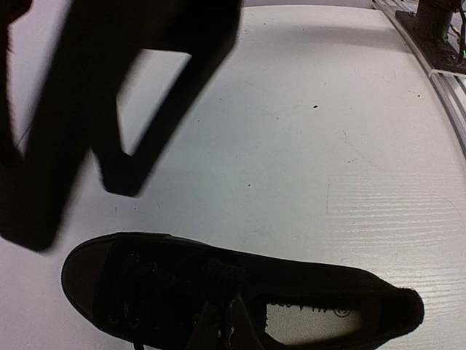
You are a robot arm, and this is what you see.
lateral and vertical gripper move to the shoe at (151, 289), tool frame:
47mm to the left and 39mm down
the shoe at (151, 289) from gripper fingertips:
68mm
